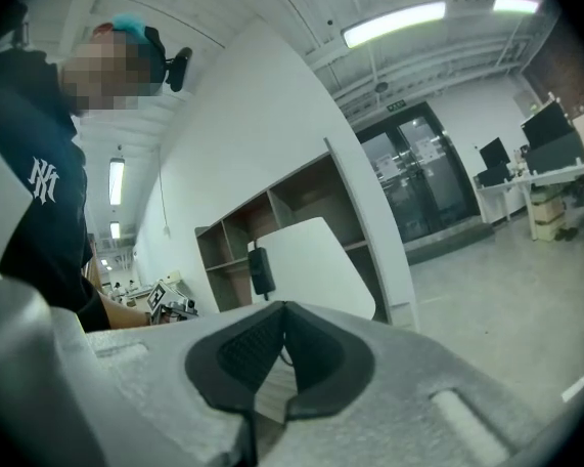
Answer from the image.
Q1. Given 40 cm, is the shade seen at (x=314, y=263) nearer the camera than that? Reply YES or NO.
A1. YES.

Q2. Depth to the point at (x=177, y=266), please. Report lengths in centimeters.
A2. ~142.6 cm.

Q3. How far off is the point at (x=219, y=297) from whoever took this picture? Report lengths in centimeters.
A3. ~84.9 cm.

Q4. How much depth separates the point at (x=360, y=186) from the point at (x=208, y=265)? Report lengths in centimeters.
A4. ~34.9 cm.

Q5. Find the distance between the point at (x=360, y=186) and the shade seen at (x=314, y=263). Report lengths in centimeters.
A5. ~41.4 cm.

